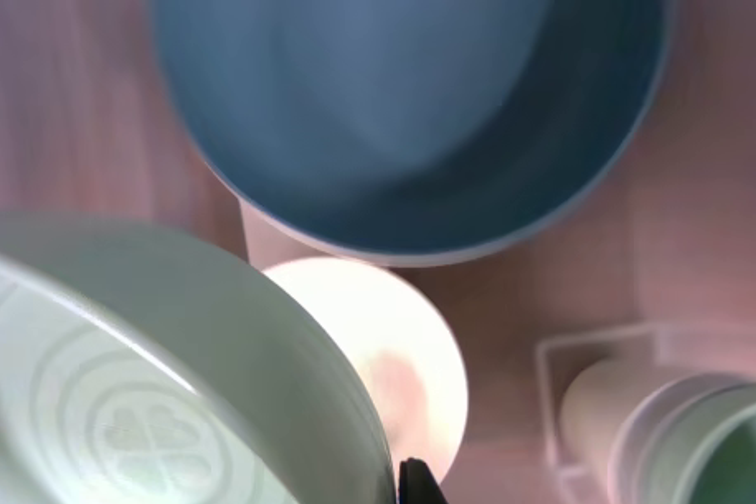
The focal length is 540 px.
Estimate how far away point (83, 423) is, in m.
0.116
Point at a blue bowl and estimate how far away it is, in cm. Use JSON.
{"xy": [408, 123], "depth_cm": 25.9}
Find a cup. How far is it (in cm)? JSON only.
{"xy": [746, 471], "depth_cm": 18.5}
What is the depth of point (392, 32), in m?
0.255
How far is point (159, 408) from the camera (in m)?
0.114
